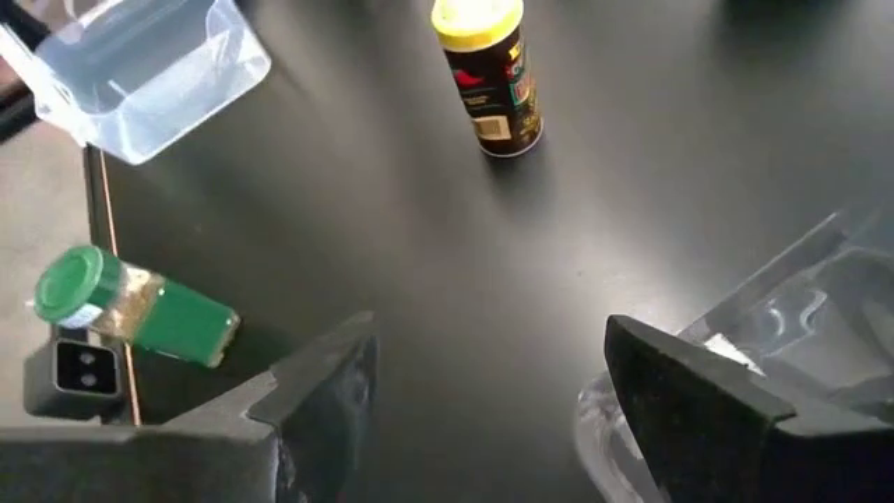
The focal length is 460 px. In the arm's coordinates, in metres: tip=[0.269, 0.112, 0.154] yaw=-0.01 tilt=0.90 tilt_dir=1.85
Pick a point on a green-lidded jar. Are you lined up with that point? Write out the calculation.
Green-lidded jar: pixel (104, 295)
Where the gripper would land if lowered straight down: (576, 422)
Offset right in the picture ≈ -0.238 m
Offset up in the picture ≈ 0.063 m
Picture right, in the arm's axes = (cos(yaw), sin(yaw)) = (cos(-0.01), sin(-0.01)) = (1.000, -0.010)
Picture up, in the arm's axes = (-sin(yaw), cos(yaw)) = (0.010, 1.000)
Move = offset right * picture right + offset up * picture up = -0.238 * (1.000, -0.010) + 0.063 * (0.010, 1.000) = (-0.237, 0.065) m
Goal = tip + move = (0.269, 0.112) + (-0.237, 0.065) = (0.032, 0.177) m
Length of the move = sqrt((-0.237)^2 + 0.065^2) = 0.246 m
Lined up (within 0.02 m)? 0.246 >= 0.02, so no
